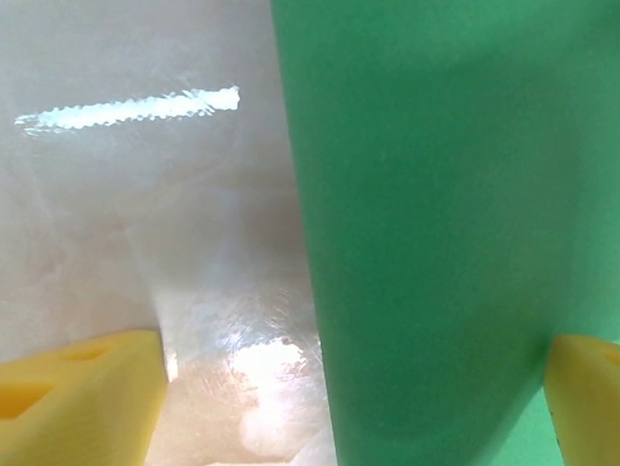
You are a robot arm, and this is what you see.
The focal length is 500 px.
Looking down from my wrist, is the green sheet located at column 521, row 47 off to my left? no
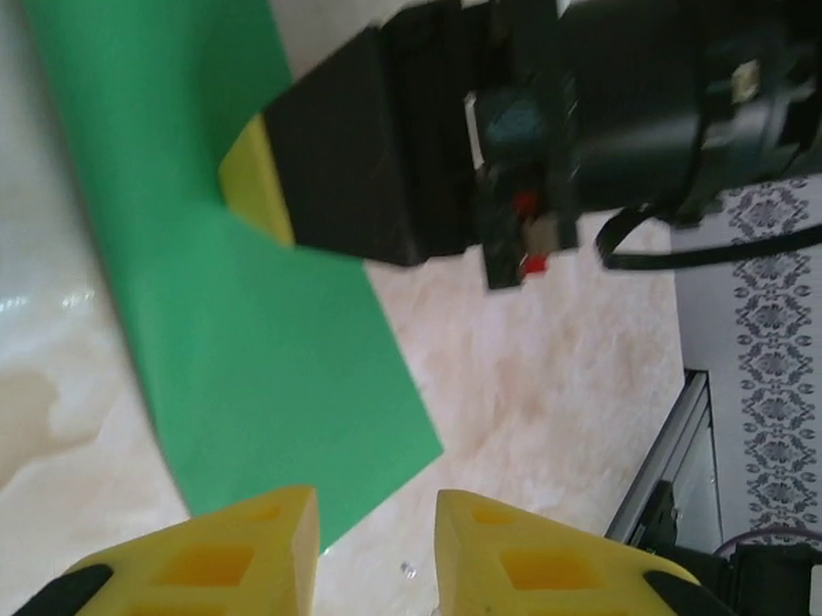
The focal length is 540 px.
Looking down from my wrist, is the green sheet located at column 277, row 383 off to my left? yes
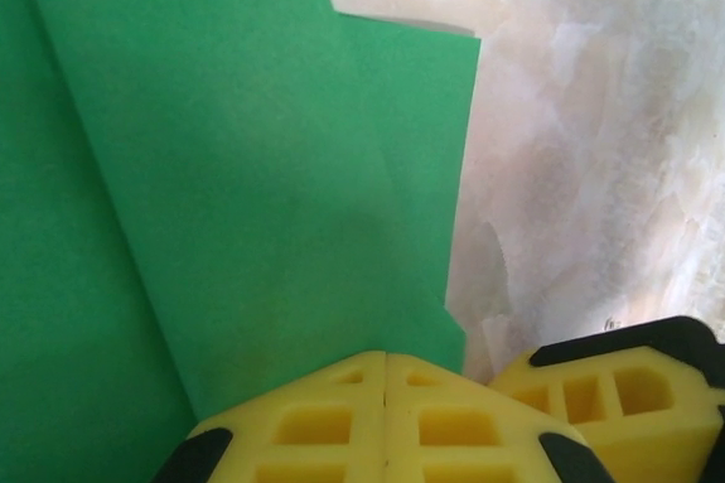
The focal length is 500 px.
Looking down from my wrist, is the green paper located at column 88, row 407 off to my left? yes
